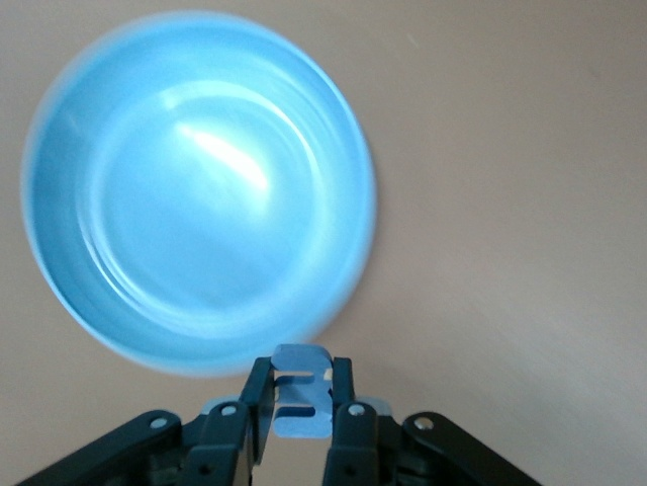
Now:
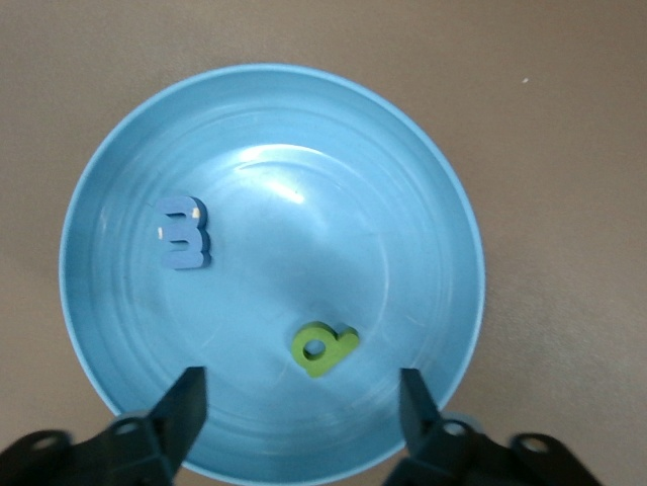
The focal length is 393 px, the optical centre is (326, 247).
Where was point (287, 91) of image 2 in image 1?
[219, 42]
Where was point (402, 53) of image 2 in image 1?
[316, 18]
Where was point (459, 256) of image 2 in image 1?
[355, 172]
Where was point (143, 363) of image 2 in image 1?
[94, 272]
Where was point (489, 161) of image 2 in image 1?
[386, 104]
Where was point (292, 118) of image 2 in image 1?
[225, 66]
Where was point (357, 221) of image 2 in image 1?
[278, 151]
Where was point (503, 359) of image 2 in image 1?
[402, 271]
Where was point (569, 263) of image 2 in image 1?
[454, 188]
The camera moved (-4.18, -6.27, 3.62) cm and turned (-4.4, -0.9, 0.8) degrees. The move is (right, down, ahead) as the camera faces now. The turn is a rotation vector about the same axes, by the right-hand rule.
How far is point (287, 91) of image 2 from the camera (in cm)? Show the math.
Same point in image 1: (219, 42)
Lens distortion: small
Without the rotation = (219, 42) rotated by (4.4, 0.9, -0.8) degrees = (218, 4)
Disparity in y = 4 − 91 = -87 px
Pixels from centre = 4 − 247 = -243 px
Depth = (focal length × move down − pixels from centre × move ahead) / disparity = (393 × (-6.27) − (-243) × 3.62) / (-87) = (-2464.11 − (-879.66)) / (-87) = -1584.45 / (-87) = 18.2 cm
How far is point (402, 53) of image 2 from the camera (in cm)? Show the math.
Same point in image 1: (316, 18)
Lens distortion: small
Without the rotation = (316, 18) rotated by (4.4, 0.9, -0.8) degrees = (318, -24)
Disparity in x = 318 − 402 = -84 px
Pixels from centre = 318 − 326 = -8 px
Depth = (focal length × move right − pixels from centre × move ahead) / disparity = (393 × (-4.18) − (-8) × 3.62) / (-84) = (-1642.74 − (-28.96)) / (-84) = -1613.78 / (-84) = 19.2 cm
